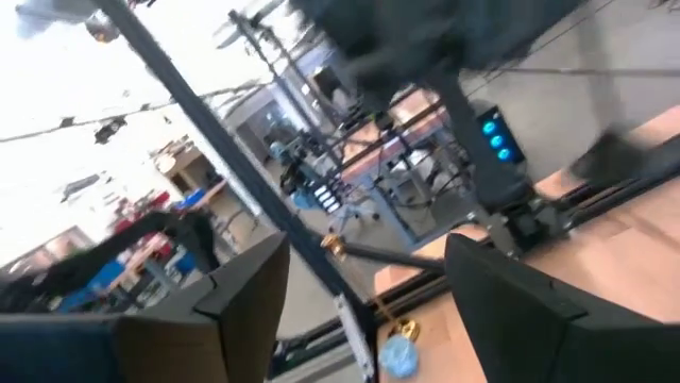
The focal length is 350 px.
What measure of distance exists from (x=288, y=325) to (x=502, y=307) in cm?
291.7

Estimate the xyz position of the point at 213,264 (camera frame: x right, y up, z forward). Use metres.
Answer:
(-0.252, -0.151, 0.691)

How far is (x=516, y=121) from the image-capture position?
3.16 metres

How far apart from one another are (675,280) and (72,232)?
17.901 feet

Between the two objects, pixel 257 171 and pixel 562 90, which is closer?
pixel 257 171

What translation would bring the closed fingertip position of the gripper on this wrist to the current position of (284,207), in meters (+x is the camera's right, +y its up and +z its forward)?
(-0.110, -0.016, 0.524)

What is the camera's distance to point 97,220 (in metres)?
4.45

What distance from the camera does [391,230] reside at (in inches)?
113.65

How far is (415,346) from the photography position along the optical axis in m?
0.60

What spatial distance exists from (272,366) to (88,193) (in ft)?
15.66

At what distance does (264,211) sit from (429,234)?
171.3 centimetres

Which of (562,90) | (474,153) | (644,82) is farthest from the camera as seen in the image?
(562,90)

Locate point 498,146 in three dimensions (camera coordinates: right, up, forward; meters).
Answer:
(1.166, 0.311, 2.492)

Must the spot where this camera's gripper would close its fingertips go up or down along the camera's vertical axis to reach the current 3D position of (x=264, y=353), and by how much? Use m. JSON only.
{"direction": "down", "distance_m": 0.021}

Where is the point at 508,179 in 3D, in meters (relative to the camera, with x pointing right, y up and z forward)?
(0.292, 0.017, 0.589)

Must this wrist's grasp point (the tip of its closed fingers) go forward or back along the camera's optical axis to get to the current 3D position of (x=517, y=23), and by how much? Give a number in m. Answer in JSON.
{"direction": "forward", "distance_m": 0.124}

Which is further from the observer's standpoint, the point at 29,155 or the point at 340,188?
the point at 29,155

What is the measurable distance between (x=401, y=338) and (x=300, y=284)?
9.094 feet

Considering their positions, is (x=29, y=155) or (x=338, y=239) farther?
(x=29, y=155)

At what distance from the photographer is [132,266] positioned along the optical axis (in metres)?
3.48

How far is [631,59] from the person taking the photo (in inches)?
110.16

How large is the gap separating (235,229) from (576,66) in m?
4.71

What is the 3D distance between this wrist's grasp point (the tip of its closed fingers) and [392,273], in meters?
0.75

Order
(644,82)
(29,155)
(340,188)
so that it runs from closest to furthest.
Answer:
1. (340,188)
2. (644,82)
3. (29,155)

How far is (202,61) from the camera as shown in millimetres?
4394

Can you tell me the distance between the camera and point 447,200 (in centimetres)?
238.7

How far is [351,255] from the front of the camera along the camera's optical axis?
2.098ft
